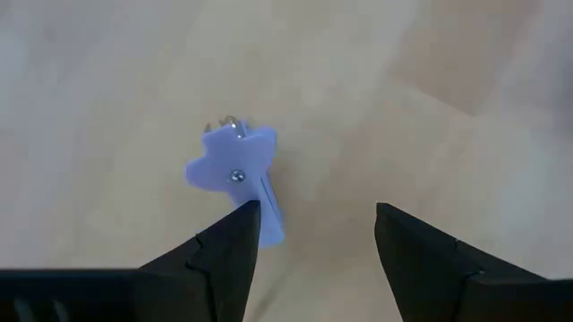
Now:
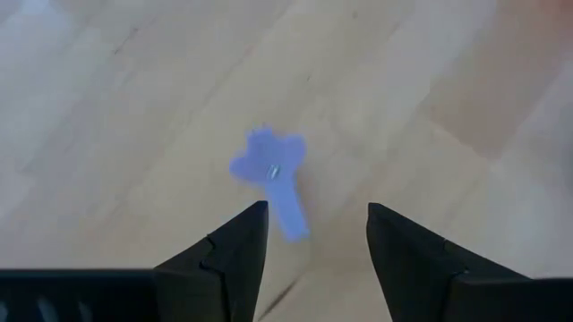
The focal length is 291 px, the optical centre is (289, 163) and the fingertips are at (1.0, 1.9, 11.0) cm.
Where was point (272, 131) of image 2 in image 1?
[232, 128]
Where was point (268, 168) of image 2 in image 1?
[231, 173]
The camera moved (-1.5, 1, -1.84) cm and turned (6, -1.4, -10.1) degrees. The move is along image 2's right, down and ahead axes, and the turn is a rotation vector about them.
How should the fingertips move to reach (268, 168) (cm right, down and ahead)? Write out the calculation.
In image 1: (231, 173)
Lens distortion: small
With the camera's turn undone = (231, 173) rotated by (-6, 1.4, 10.1) degrees = (234, 194)
Shift in x = 234 − 268 = -34 px
Pixels from centre = 234 − 289 = -55 px
Depth = (focal length × move right − pixels from centre × move ahead) / shift = (291 × (-1.5) − (-55) × (-1.84)) / (-34) = (-436.5 − 101.2) / (-34) = -537.7 / (-34) = 15.8 cm
Right of the camera = (x − centre x) × depth / focal length = (268 − 289) × 15.8 / 291 = -1.1 cm
Down from the camera = (y − centre y) × depth / focal length = (168 − 163) × 15.8 / 291 = 0.3 cm
From the fingertips = (right, down, depth) − fingertips = (-1.1, 0.3, 15.8) − (1.0, 1.9, 11.0) = (-2.1, -1.6, 4.8) cm
If I closed now, would that point be between the fingertips? no
